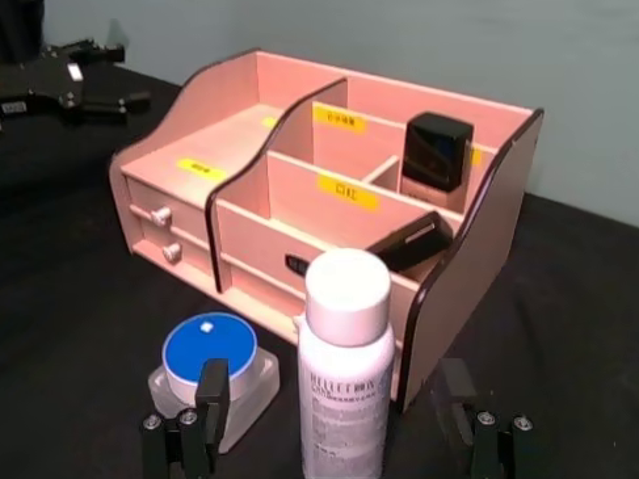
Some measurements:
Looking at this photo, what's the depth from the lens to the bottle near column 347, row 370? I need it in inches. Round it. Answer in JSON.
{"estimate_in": 8}
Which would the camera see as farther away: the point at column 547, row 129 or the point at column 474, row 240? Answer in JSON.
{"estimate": "point at column 547, row 129"}
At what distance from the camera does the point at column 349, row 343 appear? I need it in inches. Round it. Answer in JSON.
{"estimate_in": 8}
